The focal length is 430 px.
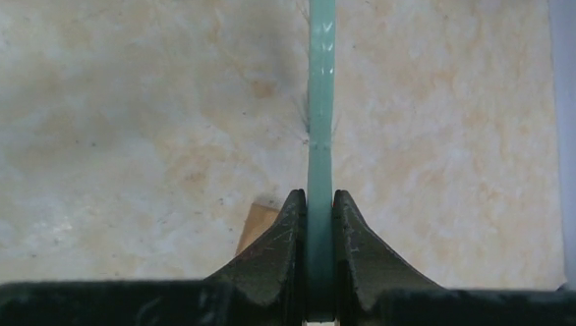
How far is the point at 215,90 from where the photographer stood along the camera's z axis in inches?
12.05

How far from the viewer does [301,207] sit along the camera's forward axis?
5.28 inches

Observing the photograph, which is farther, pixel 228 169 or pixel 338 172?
pixel 338 172

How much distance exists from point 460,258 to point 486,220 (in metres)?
0.060

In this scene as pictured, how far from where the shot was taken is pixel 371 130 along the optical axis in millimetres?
384

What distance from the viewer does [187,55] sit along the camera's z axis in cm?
29.2

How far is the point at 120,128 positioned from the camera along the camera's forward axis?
279 millimetres

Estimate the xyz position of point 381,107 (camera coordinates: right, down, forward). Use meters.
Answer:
(0.087, -0.052, 0.386)

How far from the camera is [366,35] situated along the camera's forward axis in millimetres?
366

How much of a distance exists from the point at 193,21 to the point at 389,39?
0.181m

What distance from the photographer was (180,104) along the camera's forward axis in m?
0.295

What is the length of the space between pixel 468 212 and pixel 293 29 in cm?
30.1

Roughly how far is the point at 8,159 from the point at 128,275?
0.330ft

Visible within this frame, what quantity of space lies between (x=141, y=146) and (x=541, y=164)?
51.4cm

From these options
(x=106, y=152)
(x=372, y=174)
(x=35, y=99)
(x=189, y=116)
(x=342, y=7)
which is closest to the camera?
(x=35, y=99)

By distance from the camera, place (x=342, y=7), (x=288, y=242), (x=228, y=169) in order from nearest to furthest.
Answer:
(x=288, y=242), (x=228, y=169), (x=342, y=7)

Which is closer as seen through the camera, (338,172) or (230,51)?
(230,51)

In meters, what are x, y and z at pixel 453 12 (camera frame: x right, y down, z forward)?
(0.172, -0.157, 0.418)

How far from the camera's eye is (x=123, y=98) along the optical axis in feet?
0.909

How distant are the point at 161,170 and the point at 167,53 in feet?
0.255

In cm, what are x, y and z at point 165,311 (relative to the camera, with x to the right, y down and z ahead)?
(-1.2, 1.4, 4.3)

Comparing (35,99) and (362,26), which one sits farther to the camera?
(362,26)

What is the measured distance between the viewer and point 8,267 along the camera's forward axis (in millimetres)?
261
